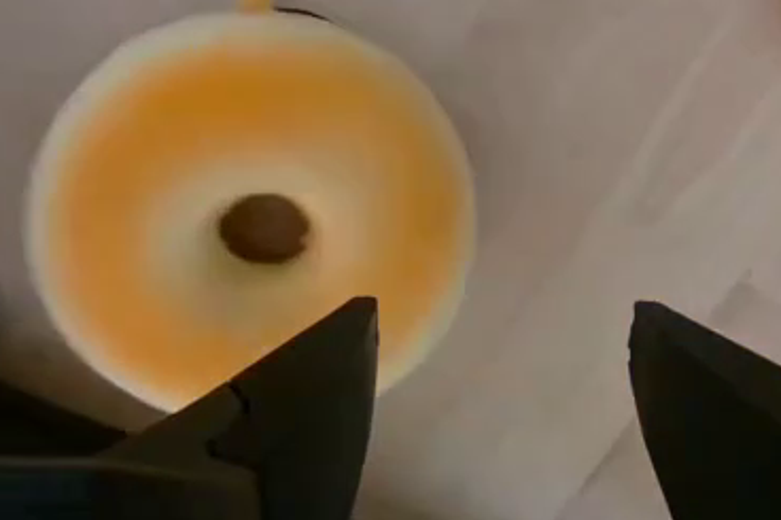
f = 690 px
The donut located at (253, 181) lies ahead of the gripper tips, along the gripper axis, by 3 centimeters.
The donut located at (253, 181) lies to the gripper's left.
